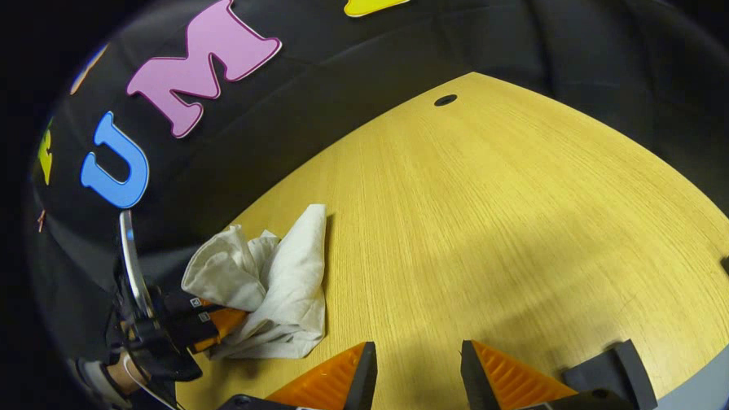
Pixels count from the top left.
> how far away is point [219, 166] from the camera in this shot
Close to 708 millimetres.
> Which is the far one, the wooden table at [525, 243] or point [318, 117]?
Point [318, 117] is further away.
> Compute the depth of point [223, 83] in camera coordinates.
That's 536 millimetres.
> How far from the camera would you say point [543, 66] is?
Around 442 millimetres.
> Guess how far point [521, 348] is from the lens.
137 millimetres, roughly.
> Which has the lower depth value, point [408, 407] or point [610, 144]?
Pretty sure it's point [408, 407].
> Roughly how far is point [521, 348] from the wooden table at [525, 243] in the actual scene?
Estimated: 106 millimetres.
